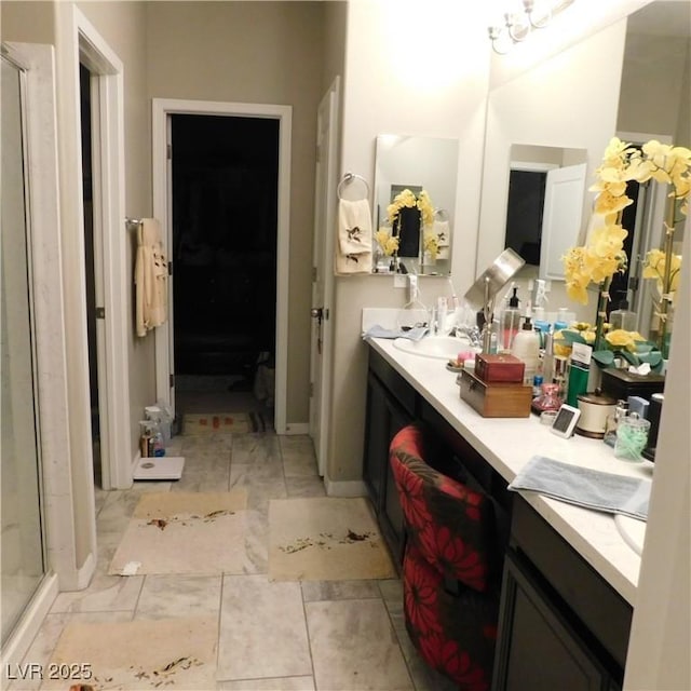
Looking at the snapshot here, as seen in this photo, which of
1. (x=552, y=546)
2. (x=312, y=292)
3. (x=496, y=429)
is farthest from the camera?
(x=312, y=292)

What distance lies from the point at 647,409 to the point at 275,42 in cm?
317

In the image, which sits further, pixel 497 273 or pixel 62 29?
pixel 497 273

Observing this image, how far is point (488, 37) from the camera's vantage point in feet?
9.11

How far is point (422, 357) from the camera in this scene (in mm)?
2463

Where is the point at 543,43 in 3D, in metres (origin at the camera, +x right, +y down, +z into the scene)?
(0.79, -1.20, 2.37)

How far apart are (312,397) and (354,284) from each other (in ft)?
3.85

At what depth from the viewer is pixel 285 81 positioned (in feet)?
12.0

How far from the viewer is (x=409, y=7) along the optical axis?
8.97ft

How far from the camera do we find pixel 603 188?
166 cm

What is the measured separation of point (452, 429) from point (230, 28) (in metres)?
2.94

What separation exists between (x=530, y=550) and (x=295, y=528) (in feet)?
5.59

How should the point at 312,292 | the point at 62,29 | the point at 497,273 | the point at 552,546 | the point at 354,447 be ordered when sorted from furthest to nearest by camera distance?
1. the point at 312,292
2. the point at 354,447
3. the point at 497,273
4. the point at 62,29
5. the point at 552,546

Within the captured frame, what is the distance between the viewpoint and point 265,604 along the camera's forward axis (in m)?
2.20

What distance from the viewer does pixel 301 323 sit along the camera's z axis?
3934mm

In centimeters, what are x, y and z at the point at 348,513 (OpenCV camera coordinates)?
(1, 83, 295)

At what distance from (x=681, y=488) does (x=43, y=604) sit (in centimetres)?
219

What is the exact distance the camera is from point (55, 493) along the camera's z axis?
6.98 feet

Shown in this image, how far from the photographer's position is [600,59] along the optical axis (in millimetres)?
1960

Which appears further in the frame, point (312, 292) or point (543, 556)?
point (312, 292)

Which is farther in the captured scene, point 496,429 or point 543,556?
point 496,429

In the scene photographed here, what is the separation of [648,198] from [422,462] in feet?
3.15

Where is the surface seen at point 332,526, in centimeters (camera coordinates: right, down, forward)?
(-6, 85, 281)
